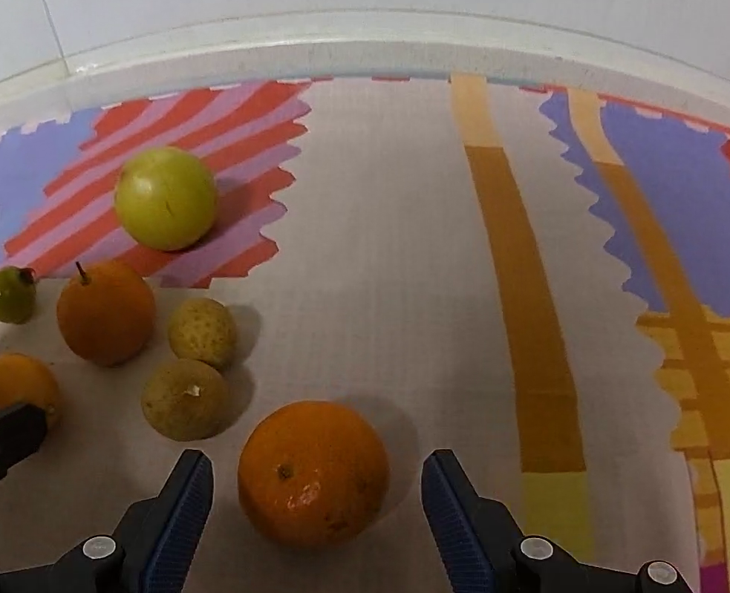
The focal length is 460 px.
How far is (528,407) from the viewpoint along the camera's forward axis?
0.154 m

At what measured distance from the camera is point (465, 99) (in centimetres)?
29.2

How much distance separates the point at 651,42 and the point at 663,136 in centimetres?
7.8

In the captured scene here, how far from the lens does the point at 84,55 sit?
0.291m

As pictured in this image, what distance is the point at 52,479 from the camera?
13.1cm

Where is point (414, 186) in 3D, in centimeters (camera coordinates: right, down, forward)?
(2.6, -5.8, 23.6)

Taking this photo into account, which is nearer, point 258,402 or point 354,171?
point 258,402

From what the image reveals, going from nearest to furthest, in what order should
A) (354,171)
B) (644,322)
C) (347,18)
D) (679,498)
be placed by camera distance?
(679,498) → (644,322) → (354,171) → (347,18)

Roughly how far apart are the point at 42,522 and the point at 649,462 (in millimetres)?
224

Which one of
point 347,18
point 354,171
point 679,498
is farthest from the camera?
point 347,18

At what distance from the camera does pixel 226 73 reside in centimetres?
30.3

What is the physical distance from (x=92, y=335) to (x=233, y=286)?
6.5cm

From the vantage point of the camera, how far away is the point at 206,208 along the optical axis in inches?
7.61

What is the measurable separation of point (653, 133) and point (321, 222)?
0.265 m

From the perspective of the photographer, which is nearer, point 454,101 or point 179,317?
point 179,317

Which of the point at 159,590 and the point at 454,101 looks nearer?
the point at 159,590

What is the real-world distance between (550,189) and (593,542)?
183mm

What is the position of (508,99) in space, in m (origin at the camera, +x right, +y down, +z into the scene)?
(0.103, -0.140, 0.293)

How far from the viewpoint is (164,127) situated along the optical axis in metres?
0.294

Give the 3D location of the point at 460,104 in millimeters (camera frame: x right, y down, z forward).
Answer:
(67, -132, 290)

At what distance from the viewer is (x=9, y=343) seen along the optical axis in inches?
6.76

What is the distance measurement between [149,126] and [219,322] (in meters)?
0.225

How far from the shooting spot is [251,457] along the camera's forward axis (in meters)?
0.112
